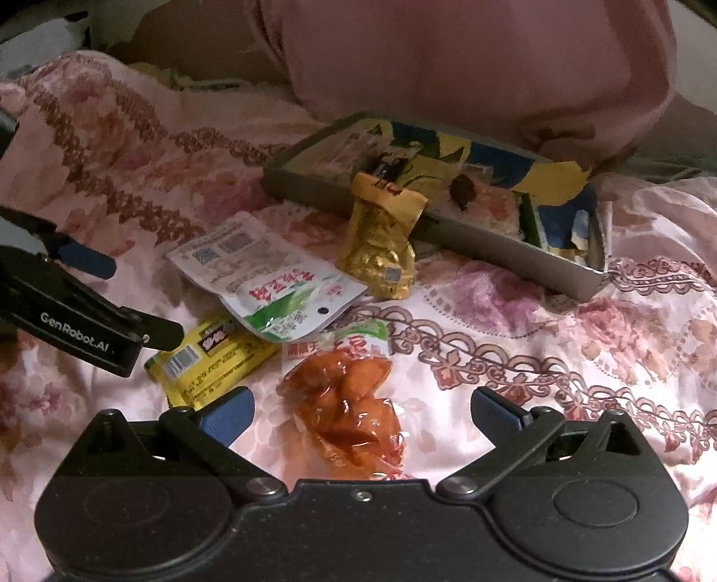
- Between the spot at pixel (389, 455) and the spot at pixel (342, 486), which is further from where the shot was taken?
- Checking the spot at pixel (342, 486) against the spot at pixel (389, 455), the farther from the camera turns out to be the spot at pixel (389, 455).
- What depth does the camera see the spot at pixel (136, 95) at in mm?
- The image puts the spot at pixel (136, 95) at a depth of 449 mm.
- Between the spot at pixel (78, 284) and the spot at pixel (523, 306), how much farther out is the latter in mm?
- The spot at pixel (523, 306) is more remote from the camera than the spot at pixel (78, 284) by 130 mm.
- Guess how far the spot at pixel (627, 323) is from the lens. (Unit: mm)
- The estimated depth of the spot at pixel (627, 323) from the camera is 252 mm.
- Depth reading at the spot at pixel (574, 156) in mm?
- In this image, the depth of the spot at pixel (574, 156) is roughly 490 mm.
